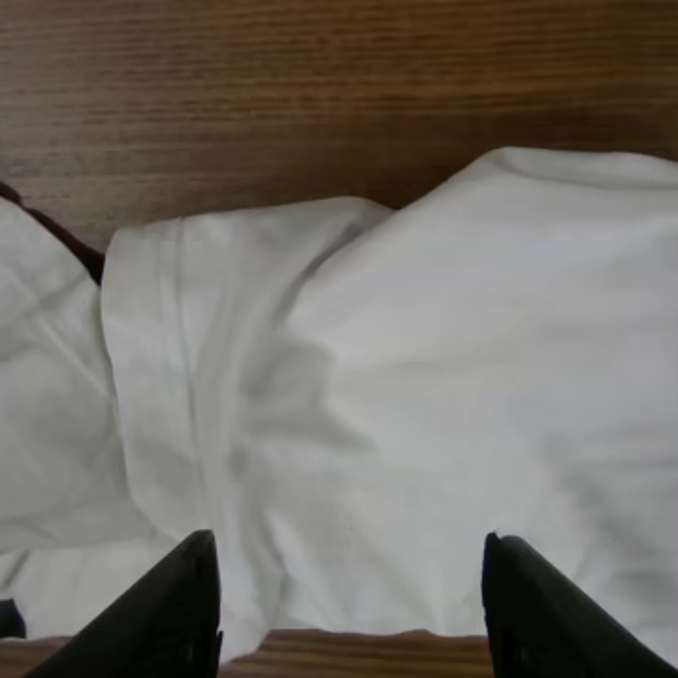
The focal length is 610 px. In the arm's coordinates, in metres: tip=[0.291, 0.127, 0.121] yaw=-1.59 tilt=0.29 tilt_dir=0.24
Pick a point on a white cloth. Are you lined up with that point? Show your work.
White cloth: pixel (419, 377)
Where the gripper would land: (390, 401)
Gap right in the image ≈ 0.009 m
Gap up in the image ≈ 0.008 m
Image right, in the arm's axes = (cos(yaw), sin(yaw)) = (cos(-1.59), sin(-1.59)) = (-0.019, -1.000)
Image up, in the arm's axes = (-sin(yaw), cos(yaw)) = (1.000, -0.019)
Move = gap right × image right + gap up × image up = 0.009 × (-0.019, -1.000) + 0.008 × (1.000, -0.019) = (0.008, -0.009) m
New position = tip + move = (0.291, 0.127) + (0.008, -0.009) = (0.299, 0.118) m
Distance to move = √(0.008² + (-0.009)²) = 0.012 m
Lined up (within 0.02 m)? 0.012 < 0.02, so yes
